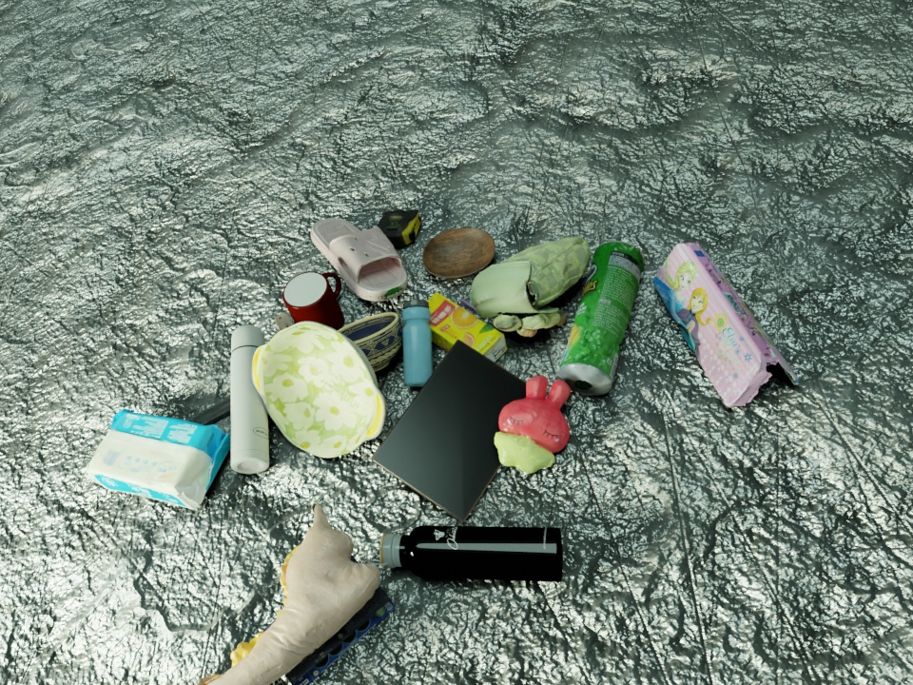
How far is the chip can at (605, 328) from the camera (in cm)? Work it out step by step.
Edges: (626, 243), (580, 393)
Real size parallel to the image plane: about 21.2 cm
Size in the image = sqrt((626 - 580)^2 + (393 - 243)^2) = 157 px
Focal length: about 870 px
Depth = focal length * real size / size in the image = 870 * 21.2 / 157 = 117.5 cm
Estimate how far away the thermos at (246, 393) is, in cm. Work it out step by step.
Edges: (250, 325), (250, 474)
Real size parallel to the image plane: about 21.4 cm
Size in the image = 474 - 325 = 149 px
Depth = focal length * real size / size in the image = 870 * 21.4 / 149 = 125.0 cm
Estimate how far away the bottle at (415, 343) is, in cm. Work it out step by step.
Edges: (415, 299), (419, 387)
Real size parallel to the image plane: about 12.4 cm
Size in the image = sqrt((419 - 415)^2 + (387 - 299)^2) = 88 px
Depth = focal length * real size / size in the image = 870 * 12.4 / 88 = 122.6 cm
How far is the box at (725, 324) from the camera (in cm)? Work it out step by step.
Edges: (670, 254), (759, 389)
Real size parallel to the image plane: about 21.1 cm
Size in the image = sqrt((759 - 670)^2 + (389 - 254)^2) = 162 px
Depth = focal length * real size / size in the image = 870 * 21.1 / 162 = 113.3 cm
